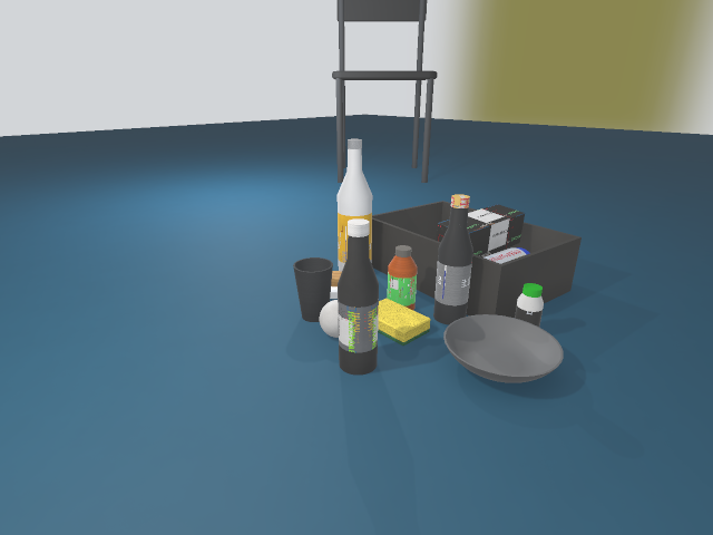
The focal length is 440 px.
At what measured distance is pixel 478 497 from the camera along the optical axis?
1.520 ft

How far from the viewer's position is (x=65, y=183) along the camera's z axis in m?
1.961

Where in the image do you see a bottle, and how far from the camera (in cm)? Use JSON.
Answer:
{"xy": [358, 304], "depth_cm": 61.4}

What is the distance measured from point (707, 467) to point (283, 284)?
0.751 m

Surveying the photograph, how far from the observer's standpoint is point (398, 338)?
0.736 m

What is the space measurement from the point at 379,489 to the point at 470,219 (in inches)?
23.28

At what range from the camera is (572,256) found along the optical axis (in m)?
0.886

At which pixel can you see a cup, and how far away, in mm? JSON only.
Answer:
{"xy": [313, 285], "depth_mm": 770}

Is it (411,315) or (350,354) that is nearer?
(350,354)

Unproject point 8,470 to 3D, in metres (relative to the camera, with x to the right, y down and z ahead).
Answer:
(-0.395, 0.230, 0.496)

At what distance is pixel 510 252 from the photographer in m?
0.922

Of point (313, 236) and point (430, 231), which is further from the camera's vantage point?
point (313, 236)

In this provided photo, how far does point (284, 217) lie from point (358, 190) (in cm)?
59.1

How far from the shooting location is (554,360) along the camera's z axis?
2.119ft

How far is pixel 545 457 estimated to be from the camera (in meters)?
0.513

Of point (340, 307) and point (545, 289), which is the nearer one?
point (340, 307)

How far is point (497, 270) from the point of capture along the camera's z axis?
29.59 inches

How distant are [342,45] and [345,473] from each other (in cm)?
206.6

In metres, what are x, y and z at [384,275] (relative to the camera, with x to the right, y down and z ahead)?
(0.065, 0.019, 1.005)
